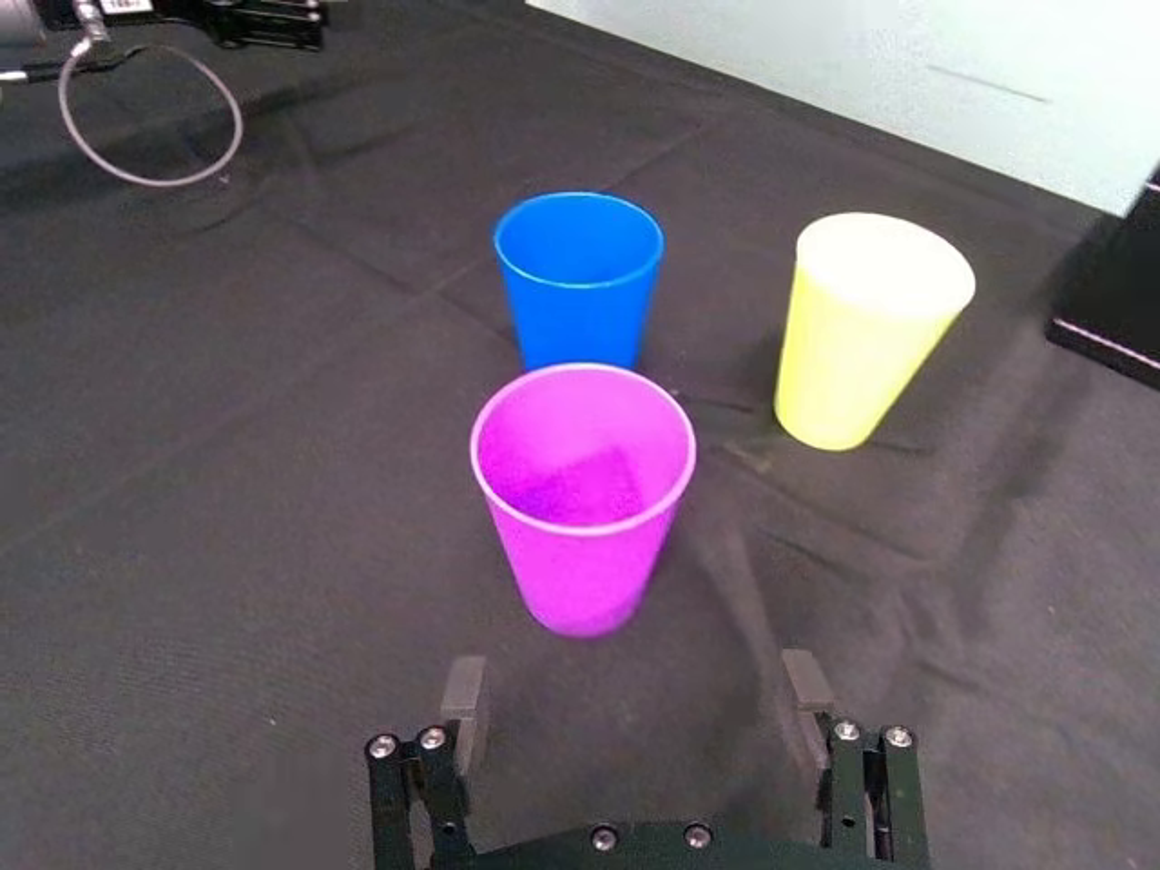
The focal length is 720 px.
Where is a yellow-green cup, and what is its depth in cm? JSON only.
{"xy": [883, 285], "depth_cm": 28.9}
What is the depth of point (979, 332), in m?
0.37
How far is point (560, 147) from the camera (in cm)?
48.5
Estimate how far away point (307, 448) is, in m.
0.31
